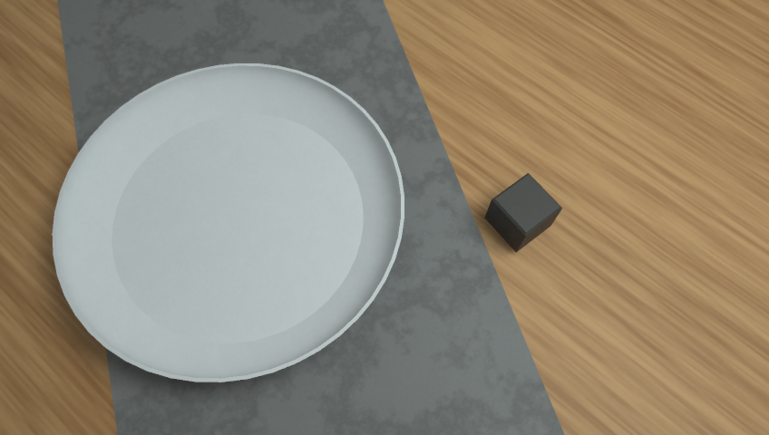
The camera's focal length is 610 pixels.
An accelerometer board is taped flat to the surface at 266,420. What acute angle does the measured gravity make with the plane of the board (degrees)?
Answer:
~90°
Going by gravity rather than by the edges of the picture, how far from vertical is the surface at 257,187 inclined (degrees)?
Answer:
~90°
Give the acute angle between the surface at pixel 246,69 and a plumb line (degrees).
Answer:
~21°
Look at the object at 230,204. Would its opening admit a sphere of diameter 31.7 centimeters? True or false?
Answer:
False
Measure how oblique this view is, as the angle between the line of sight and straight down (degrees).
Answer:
~24°
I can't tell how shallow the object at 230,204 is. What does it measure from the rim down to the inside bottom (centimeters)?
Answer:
~2.1 centimeters
